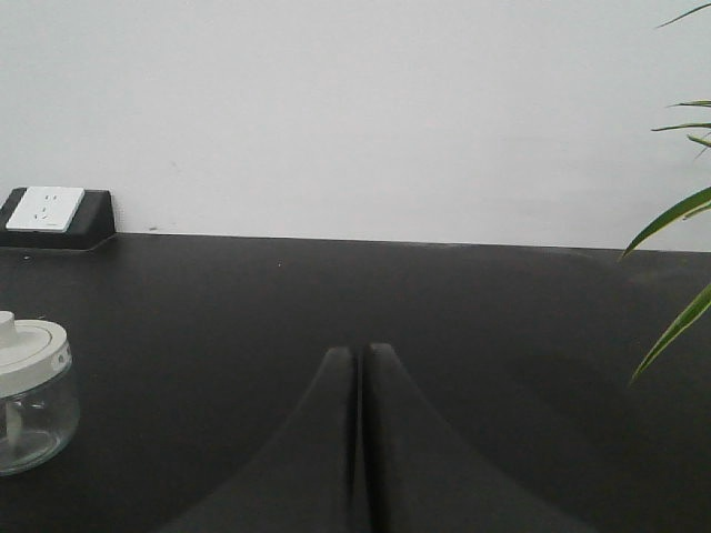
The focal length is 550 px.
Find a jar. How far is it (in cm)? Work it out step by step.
Pixel: (30, 395)
Edge pixels: (40, 320), (40, 464)
Span in pixels = 464 - 320 = 144 px
True span: about 9.8 cm
Distance = focal length * true span / span in pixels = 550 * 9.8 / 144 = 37.4 cm
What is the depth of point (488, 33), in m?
0.776
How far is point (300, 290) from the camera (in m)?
0.678
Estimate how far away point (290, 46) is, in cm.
78.9
